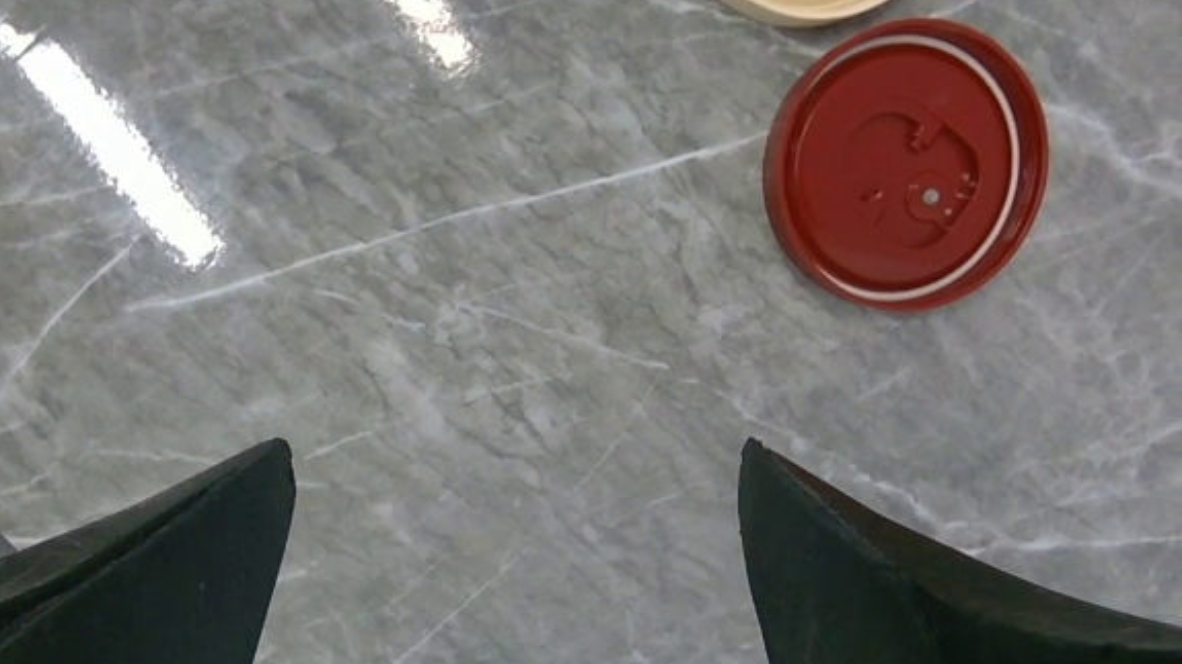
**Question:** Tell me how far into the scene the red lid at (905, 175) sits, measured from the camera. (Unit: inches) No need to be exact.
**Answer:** 13 in

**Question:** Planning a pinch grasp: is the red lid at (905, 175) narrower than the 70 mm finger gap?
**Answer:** No

